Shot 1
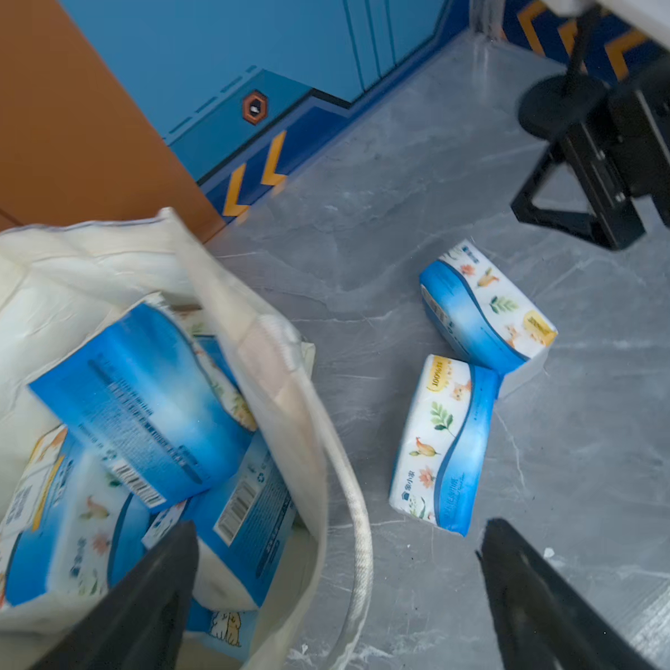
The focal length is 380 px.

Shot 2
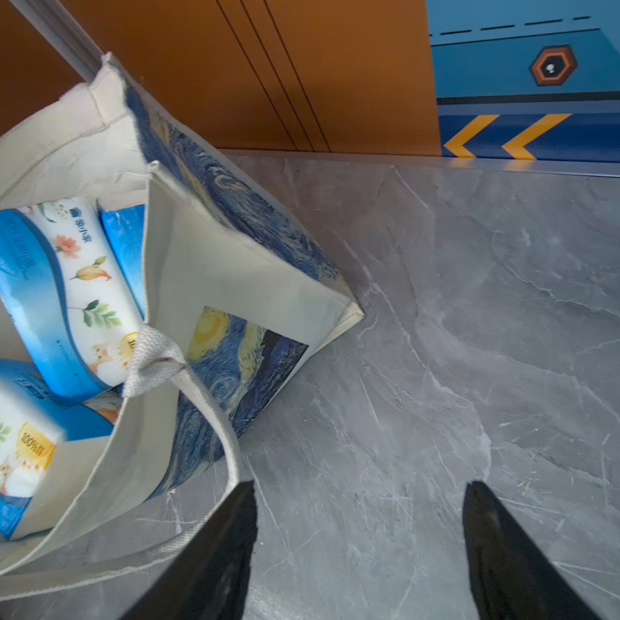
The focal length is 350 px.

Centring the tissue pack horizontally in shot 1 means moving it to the left.
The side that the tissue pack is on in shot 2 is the left.
